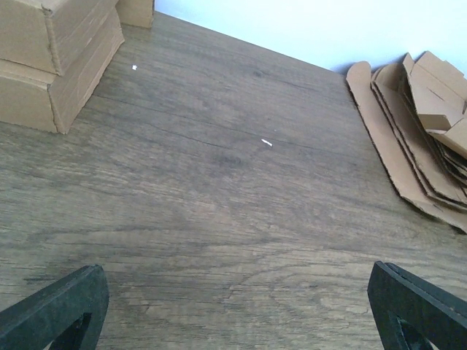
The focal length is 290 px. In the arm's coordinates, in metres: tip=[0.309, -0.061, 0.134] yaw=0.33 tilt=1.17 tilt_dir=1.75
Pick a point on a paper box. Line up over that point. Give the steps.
Paper box: at (135, 12)
Going straight down, the gripper lands at: (176, 347)
Offset right in the image ≈ -0.112 m
Offset up in the image ≈ 0.385 m
Image right, in the arm's axes = (cos(yaw), sin(yaw)) = (cos(0.33), sin(0.33)) = (0.946, 0.324)
Image up, in the arm's axes = (-sin(yaw), cos(yaw)) = (-0.324, 0.946)
Move = offset right · image right + offset up · image up = -0.112 · (0.946, 0.324) + 0.385 · (-0.324, 0.946) = (-0.231, 0.328) m
New position = tip + move = (0.309, -0.061) + (-0.231, 0.328) = (0.078, 0.267) m
Length of the move = √((-0.231)² + 0.328²) = 0.401 m
Lined up to begin with (within 0.02 m)? 0.401 ≥ 0.02, so no
